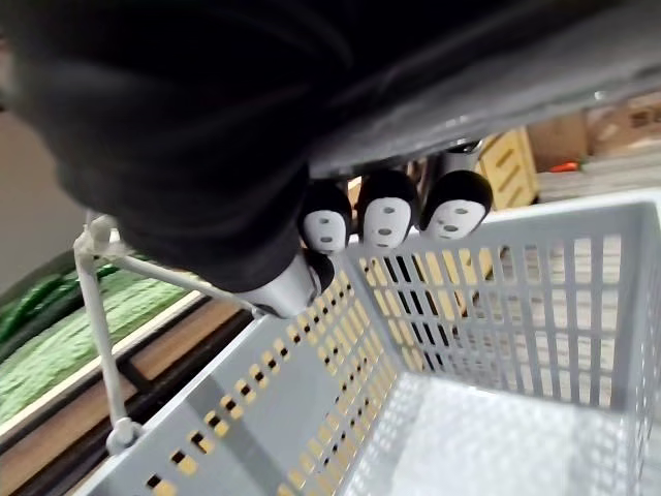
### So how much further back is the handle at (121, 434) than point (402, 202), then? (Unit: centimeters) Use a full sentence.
In this image, the handle at (121, 434) is behind point (402, 202) by roughly 9.5 centimeters.

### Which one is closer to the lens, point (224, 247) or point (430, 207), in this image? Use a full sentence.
Between point (224, 247) and point (430, 207), the lens is nearest to point (224, 247).

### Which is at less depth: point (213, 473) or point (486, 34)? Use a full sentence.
Between point (213, 473) and point (486, 34), the one more in the foreground is point (486, 34).

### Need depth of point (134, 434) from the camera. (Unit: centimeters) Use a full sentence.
The z-distance from the camera to point (134, 434) is 18.9 centimeters.

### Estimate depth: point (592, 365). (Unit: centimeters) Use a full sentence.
Measured from the camera, point (592, 365) is 24.2 centimeters away.

